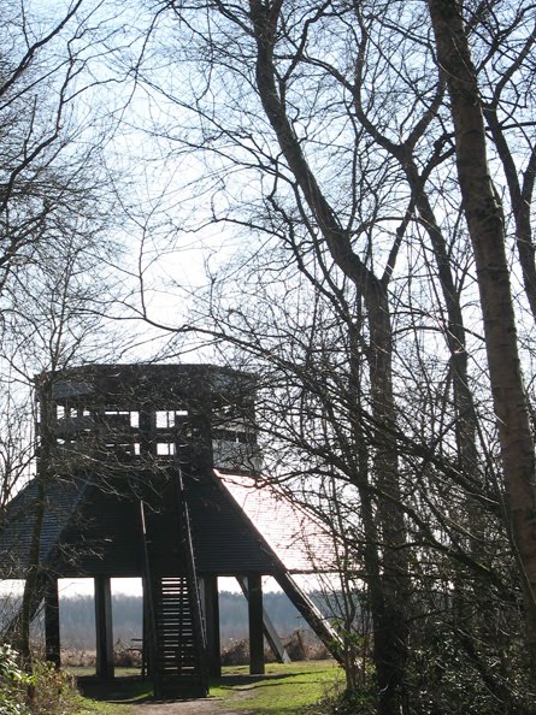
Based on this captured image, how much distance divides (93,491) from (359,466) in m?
19.1

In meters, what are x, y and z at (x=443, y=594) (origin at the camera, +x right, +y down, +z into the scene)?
(1.14, 1.54, 7.25)

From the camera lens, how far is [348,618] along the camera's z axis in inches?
469

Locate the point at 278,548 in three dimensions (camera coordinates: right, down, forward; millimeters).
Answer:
(229, 4011, 23376)

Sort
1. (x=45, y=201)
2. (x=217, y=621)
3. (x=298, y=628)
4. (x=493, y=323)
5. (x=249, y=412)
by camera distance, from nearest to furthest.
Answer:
(x=493, y=323) → (x=249, y=412) → (x=45, y=201) → (x=217, y=621) → (x=298, y=628)

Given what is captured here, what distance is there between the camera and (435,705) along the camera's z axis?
948 cm

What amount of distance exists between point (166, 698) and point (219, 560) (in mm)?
4018

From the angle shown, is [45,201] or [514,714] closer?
[514,714]

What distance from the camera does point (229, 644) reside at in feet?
101

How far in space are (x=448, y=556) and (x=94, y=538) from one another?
699 inches

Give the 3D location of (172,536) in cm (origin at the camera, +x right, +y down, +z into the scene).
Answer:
(-213, 401, 2493)

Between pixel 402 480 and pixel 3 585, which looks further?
pixel 3 585

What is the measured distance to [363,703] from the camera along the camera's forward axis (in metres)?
11.4

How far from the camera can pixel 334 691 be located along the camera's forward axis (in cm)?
1579

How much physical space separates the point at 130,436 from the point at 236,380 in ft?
40.7

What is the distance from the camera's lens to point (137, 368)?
7979 millimetres

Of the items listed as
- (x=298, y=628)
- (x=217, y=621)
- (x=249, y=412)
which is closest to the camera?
(x=249, y=412)

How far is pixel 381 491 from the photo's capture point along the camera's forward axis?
6.18 metres

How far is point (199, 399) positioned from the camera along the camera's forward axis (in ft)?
27.5

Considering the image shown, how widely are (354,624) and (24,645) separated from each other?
6.12 metres

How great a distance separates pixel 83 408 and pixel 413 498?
11709mm

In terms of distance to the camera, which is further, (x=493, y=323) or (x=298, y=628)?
(x=298, y=628)

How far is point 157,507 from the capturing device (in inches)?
997
